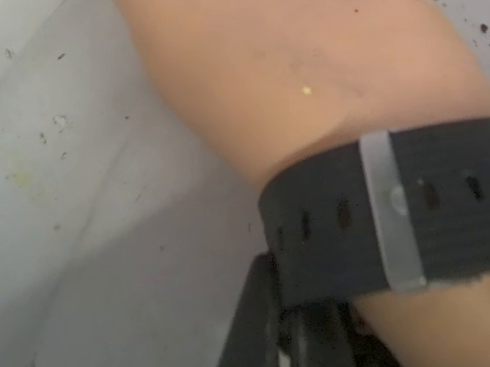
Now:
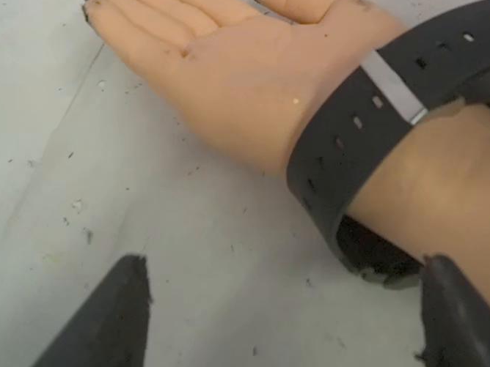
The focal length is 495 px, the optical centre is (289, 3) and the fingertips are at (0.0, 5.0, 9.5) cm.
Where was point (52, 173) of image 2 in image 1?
[34, 73]
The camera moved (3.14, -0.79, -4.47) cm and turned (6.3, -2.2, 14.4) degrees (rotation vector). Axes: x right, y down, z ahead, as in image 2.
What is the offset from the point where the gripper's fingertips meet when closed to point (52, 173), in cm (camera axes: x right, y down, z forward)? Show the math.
Same point in image 1: (34, 73)
Lens distortion: small
Corrected for the turn = (34, 73) rotated by (-6.3, 2.2, -14.4) degrees = (83, 187)
Shift in x = 83 - 52 = 31 px
Pixels from centre = 83 - 289 = -206 px
Depth = (focal length × move right - pixels from centre × move ahead) / shift = (495 × 3.14 - (-206) × (-4.47)) / 31 = (1554.3 - 920.82) / 31 = 633.48 / 31 = 20.4 cm
Right of the camera ≈ -9.7 cm
Down from the camera ≈ 6.5 cm
Offset = (right, down, depth) - fingertips = (-9.7, 6.5, 20.4) - (0.0, 5.0, 9.5) = (-9.7, 1.5, 10.9) cm
Between the fingers? no
